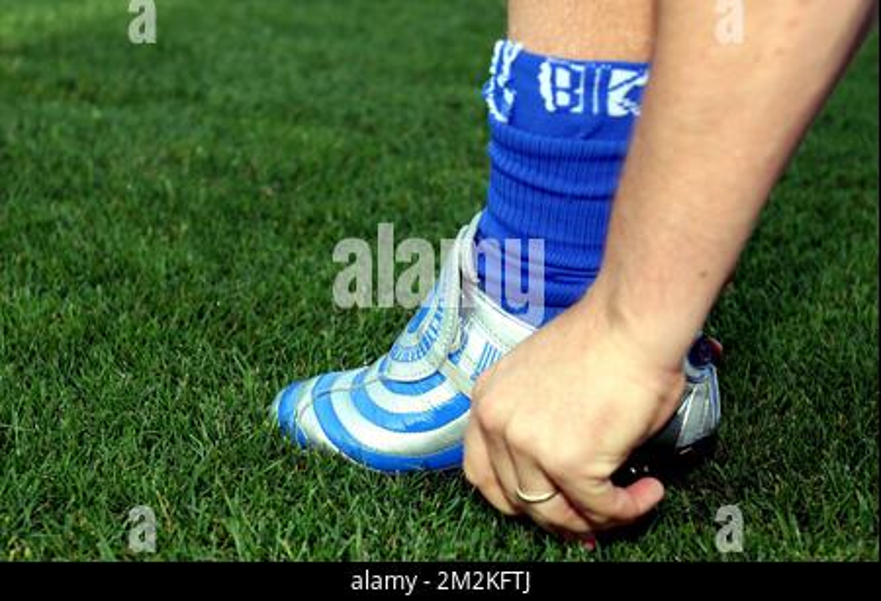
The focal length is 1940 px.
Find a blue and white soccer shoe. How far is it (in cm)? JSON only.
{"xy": [441, 384], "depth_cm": 125.7}
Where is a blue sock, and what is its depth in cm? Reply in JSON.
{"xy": [553, 175], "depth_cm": 116.1}
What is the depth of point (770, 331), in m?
1.55
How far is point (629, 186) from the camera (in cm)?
96.5
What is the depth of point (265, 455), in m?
1.27
